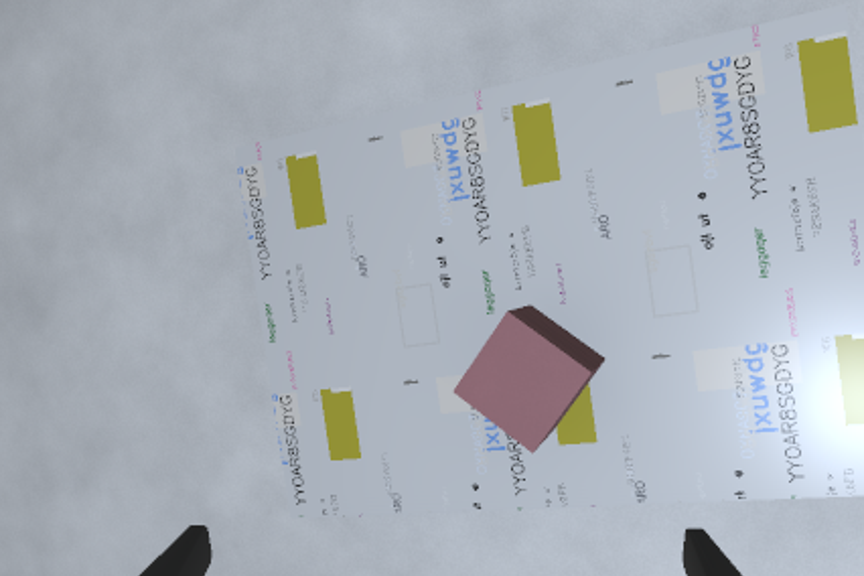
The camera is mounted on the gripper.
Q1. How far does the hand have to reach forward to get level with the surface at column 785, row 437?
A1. Looks like 5.3 centimetres.

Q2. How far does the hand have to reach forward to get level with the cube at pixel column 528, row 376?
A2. Looks like 5.1 centimetres.

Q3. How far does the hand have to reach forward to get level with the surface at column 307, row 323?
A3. Looks like 10.2 centimetres.

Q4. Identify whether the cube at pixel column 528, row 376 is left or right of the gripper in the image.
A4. Going by the photo, right.

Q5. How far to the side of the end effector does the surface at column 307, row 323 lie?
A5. My estimate is 5.2 centimetres left.

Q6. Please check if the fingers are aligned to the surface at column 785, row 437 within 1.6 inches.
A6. no

